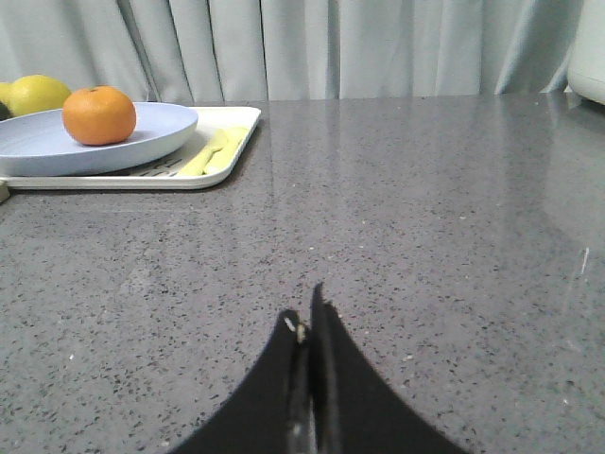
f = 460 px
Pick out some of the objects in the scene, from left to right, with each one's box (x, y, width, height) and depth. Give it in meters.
1. light blue plate: [0, 102, 198, 74]; 0.526 m
2. yellow fruit: [8, 75, 63, 41]; 0.567 m
3. orange fruit: [62, 86, 74, 60]; 0.478 m
4. yellow knife: [203, 127, 46, 47]; 0.457 m

